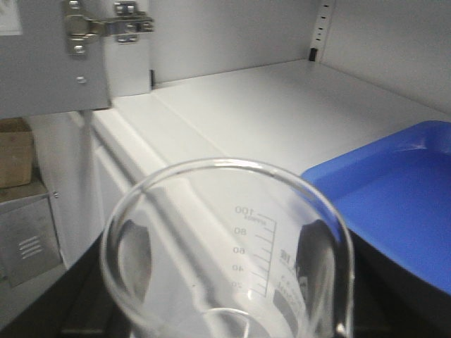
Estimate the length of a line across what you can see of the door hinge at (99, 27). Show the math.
Real span ≈ 9.8 cm
Opposite edges: (65, 27), (152, 27)
Span in pixels = 152 − 65 = 87 px
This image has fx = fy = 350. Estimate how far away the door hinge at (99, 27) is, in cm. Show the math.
Distance from the camera = focal length × real span / span in pixels = 350 × 9.8 / 87 = 39.4 cm
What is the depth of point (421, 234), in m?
0.302
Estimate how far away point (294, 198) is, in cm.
11.3
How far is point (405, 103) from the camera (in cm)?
55.6
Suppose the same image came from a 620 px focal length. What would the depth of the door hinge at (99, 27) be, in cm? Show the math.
Distance from the camera = focal length × real span / span in pixels = 620 × 9.8 / 87 = 69.8 cm
